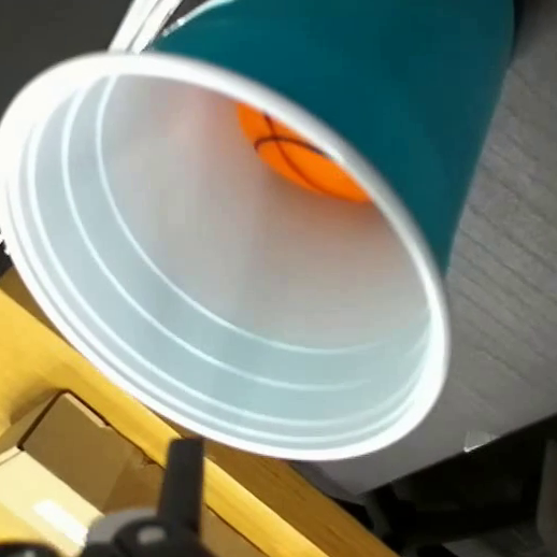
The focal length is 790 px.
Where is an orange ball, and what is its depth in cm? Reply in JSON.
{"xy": [299, 157], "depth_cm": 20.8}
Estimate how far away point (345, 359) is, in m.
0.185
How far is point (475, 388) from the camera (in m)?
0.320
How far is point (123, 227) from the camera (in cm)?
19.1
